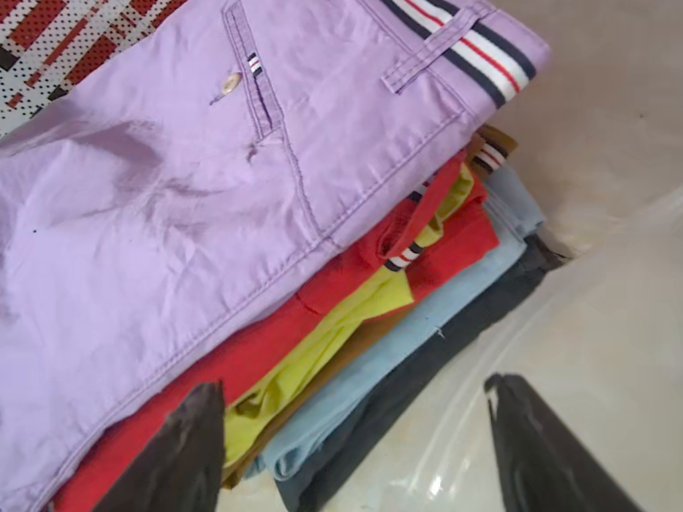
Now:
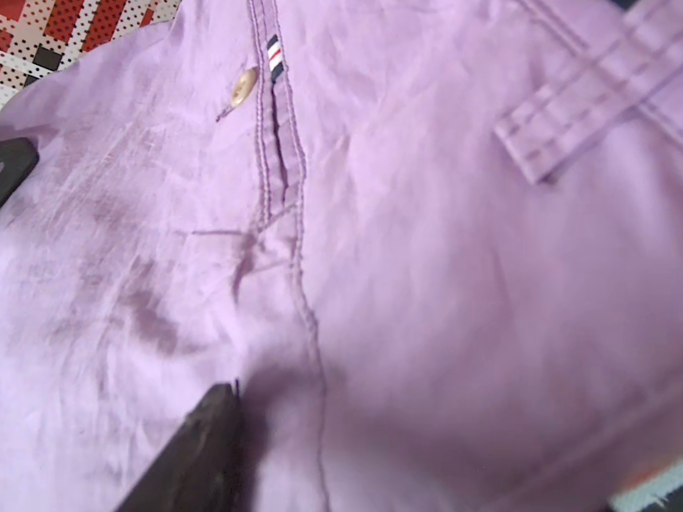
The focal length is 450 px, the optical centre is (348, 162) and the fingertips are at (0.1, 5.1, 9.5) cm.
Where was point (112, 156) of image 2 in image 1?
[115, 134]
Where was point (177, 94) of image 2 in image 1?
[165, 94]
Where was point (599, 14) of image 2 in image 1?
[417, 40]
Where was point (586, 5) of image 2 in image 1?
[413, 38]
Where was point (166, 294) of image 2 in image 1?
[192, 183]
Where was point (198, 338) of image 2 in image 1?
[223, 188]
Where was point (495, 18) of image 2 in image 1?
[380, 42]
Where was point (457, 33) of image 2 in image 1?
[363, 49]
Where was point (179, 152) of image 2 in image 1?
[180, 127]
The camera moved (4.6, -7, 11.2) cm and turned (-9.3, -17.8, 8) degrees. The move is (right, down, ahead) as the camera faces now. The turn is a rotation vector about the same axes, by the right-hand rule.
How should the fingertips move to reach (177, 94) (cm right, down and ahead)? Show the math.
Same point in image 1: (165, 94)
Lens distortion: small
With the camera's turn undone = (165, 94) rotated by (9.3, 17.8, -8) degrees = (298, 41)
Parallax in x = 298 - 177 = 121 px
Pixels from centre = 298 - 348 = -50 px
Depth = (focal length × move right - pixels from centre × move ahead) / parallax = (450 × 4.6 - (-50) × 11.2) / 121 = (2070 - (-560)) / 121 = 2630 / 121 = 21.7 cm
Right of the camera ≈ -8.3 cm
Down from the camera ≈ -3.1 cm
From the fingertips = (right, down, depth) - fingertips = (-8.3, -3.1, 21.7) - (0.1, 5.1, 9.5) = (-8.4, -8.2, 12.2) cm
Would the fingertips close on that exact spot? no
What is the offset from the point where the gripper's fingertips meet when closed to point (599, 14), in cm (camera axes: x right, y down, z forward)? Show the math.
Same point in image 1: (417, 40)
Lens distortion: small, but non-square pixels can throw off triangulation
Depth ≈ 7.7 cm
Right of the camera = (x - centre x) × depth / focal length = (599 - 348) × 7.7 / 450 = 4.3 cm
Down from the camera = (y - centre y) × depth / focal length = (14 - 162) × 7.7 / 450 = -2.5 cm
From the fingertips = (right, down, depth) - fingertips = (4.3, -2.5, 7.7) - (0.1, 5.1, 9.5) = (4.2, -7.6, -1.8) cm
Would the fingertips close on that exact spot? no
